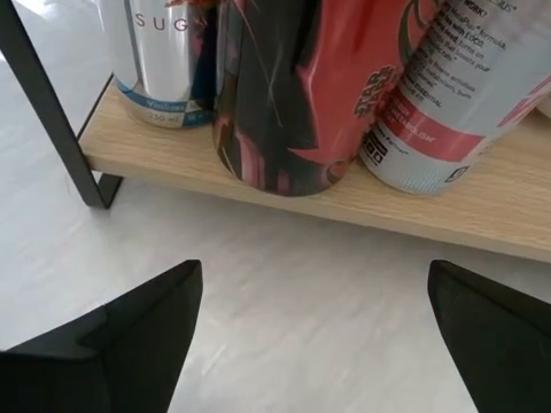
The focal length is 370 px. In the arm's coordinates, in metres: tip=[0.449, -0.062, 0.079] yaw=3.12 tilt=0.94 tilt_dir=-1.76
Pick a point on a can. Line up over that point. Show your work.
Can: at (158, 30)
Where the gripper would land: (263, 341)
Offset right in the picture: about -0.057 m
Offset up in the picture: about 0.081 m
Picture right, in the arm's axes = (cos(yaw), sin(yaw)) = (cos(3.12), sin(3.12)) = (-1.000, 0.022)
Picture up, in the arm's axes = (-sin(yaw), cos(yaw)) = (-0.022, -1.000)
Move = offset right * picture right + offset up * picture up = -0.057 * (-1.000, 0.022) + 0.081 * (-0.022, -1.000) = (0.055, -0.082) m
Goal = tip + move = (0.449, -0.062) + (0.055, -0.082) = (0.504, -0.144) m
Distance to move = sqrt(0.055^2 + (-0.082)^2) = 0.099 m
Lined up before moving (within 0.02 m)? 0.099 >= 0.02, so no
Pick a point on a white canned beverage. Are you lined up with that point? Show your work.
White canned beverage: at (503, 46)
Where the gripper would land: (263, 341)
Offset right in the picture: about 0.047 m
Offset up in the picture: about 0.056 m
Picture right, in the arm's axes = (cos(yaw), sin(yaw)) = (cos(3.12), sin(3.12)) = (-1.000, 0.022)
Picture up, in the arm's axes = (-sin(yaw), cos(yaw)) = (-0.022, -1.000)
Move = offset right * picture right + offset up * picture up = 0.047 * (-1.000, 0.022) + 0.056 * (-0.022, -1.000) = (-0.048, -0.055) m
Goal = tip + move = (0.449, -0.062) + (-0.048, -0.055) = (0.401, -0.117) m
Distance to move = sqrt((-0.048)^2 + (-0.055)^2) = 0.073 m
Lined up (within 0.02 m)? 0.073 >= 0.02, so no
